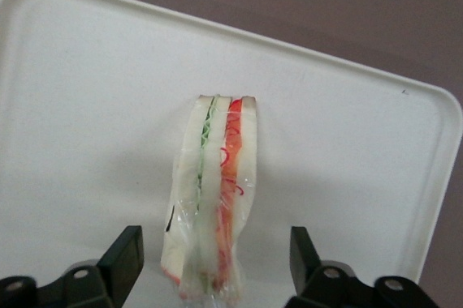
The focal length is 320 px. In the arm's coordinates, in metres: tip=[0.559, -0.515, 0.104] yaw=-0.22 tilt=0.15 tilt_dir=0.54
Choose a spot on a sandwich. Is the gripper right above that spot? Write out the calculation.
Sandwich: pixel (215, 179)
Going straight down, the gripper lands at: (217, 228)
Offset right in the picture ≈ 0.000 m
Offset up in the picture ≈ 0.024 m
Picture right, in the arm's axes = (cos(yaw), sin(yaw)) = (cos(-0.22), sin(-0.22)) = (0.976, -0.218)
Picture up, in the arm's axes = (-sin(yaw), cos(yaw)) = (0.218, 0.976)
Move = offset right × picture right + offset up × picture up = 0.000 × (0.976, -0.218) + 0.024 × (0.218, 0.976) = (0.005, 0.023) m
Target = tip + move = (0.559, -0.515) + (0.005, 0.023) = (0.564, -0.492) m
Distance to move = √(0.005² + 0.023²) = 0.024 m
Lined up (within 0.02 m)? 0.024 ≥ 0.02, so no
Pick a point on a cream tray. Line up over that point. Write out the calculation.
Cream tray: pixel (77, 99)
Going straight down, the gripper lands at: (217, 228)
Offset right in the picture ≈ -0.103 m
Offset up in the picture ≈ 0.076 m
Picture right, in the arm's axes = (cos(yaw), sin(yaw)) = (cos(-0.22), sin(-0.22)) = (0.976, -0.218)
Picture up, in the arm's axes = (-sin(yaw), cos(yaw)) = (0.218, 0.976)
Move = offset right × picture right + offset up × picture up = -0.103 × (0.976, -0.218) + 0.076 × (0.218, 0.976) = (-0.084, 0.097) m
Target = tip + move = (0.559, -0.515) + (-0.084, 0.097) = (0.475, -0.418) m
Distance to move = √((-0.084)² + 0.097²) = 0.128 m
Already lined up (within 0.02 m)? 0.128 ≥ 0.02, so no
